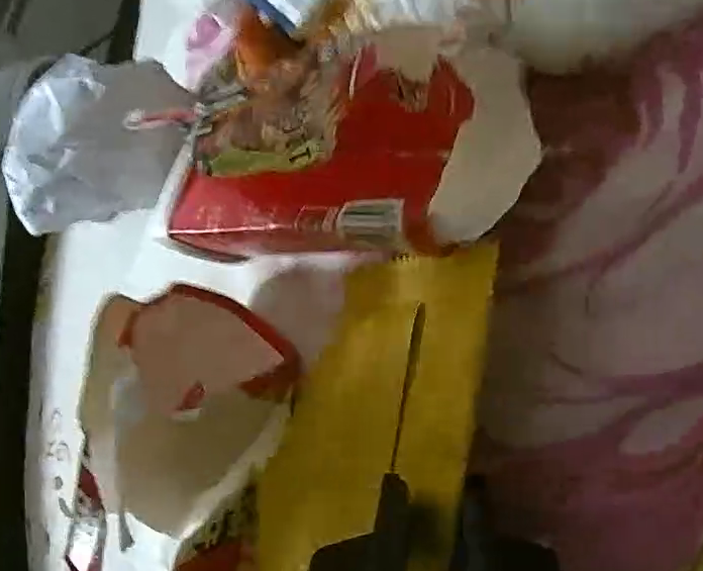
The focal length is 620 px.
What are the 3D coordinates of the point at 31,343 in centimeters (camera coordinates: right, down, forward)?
(-20.3, 3.2, 35.4)

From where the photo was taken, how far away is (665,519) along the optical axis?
0.320 feet

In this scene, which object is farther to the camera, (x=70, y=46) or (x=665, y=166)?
(x=70, y=46)

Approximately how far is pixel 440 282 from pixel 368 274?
29 mm

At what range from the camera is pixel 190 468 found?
0.152 m

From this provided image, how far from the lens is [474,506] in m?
0.106

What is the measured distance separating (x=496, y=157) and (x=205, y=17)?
0.233 meters

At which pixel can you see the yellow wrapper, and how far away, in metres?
[407, 370], 0.134 metres

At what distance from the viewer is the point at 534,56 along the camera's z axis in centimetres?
12.8

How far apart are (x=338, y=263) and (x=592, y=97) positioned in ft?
0.267

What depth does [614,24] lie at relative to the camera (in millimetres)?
116

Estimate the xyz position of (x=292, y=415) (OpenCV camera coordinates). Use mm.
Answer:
(-16, 34, 163)

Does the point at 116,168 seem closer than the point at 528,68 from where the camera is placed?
No

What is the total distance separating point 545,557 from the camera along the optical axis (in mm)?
87

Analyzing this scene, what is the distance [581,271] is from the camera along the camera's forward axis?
0.124 meters

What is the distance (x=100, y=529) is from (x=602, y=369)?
12.9cm

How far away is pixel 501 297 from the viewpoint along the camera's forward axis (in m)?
0.136
